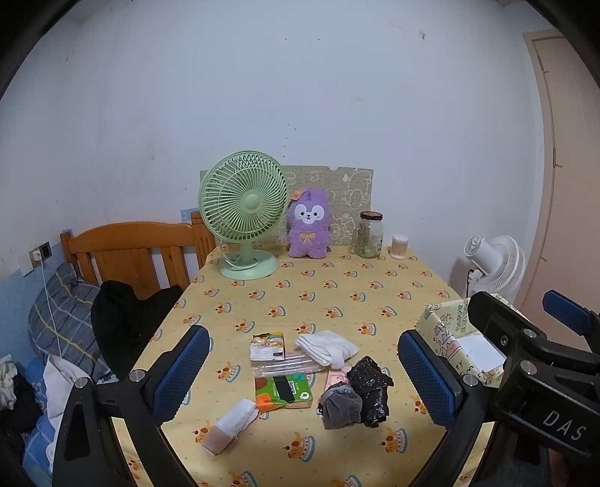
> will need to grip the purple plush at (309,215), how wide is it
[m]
0.121 meters, roughly.
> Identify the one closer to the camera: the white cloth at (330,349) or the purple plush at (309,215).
The white cloth, it seems.
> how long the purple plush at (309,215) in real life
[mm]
Approximately 217 millimeters.
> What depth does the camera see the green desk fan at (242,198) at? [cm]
46.9 centimeters from the camera.
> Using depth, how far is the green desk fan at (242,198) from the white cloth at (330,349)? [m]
approx 0.346 meters
